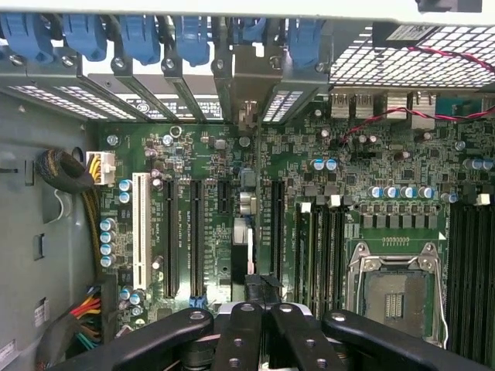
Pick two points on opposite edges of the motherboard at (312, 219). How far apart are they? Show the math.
True size ~ 27.6 cm
Edges: (101, 207), (452, 227)
Size in pixels = sqrt((452 - 101)**2 + (227 - 207)**2) = 352 px
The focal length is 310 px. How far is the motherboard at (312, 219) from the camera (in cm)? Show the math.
Depth = focal length * true size / size in pixels = 310 * 27.6 / 352 = 24.3 cm
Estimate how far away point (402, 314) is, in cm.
24.2
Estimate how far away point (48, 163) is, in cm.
16.8
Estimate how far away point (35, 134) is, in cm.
16.9
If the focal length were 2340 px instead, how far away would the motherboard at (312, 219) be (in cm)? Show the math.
Depth = focal length * true size / size in pixels = 2340 * 27.6 / 352 = 183.5 cm
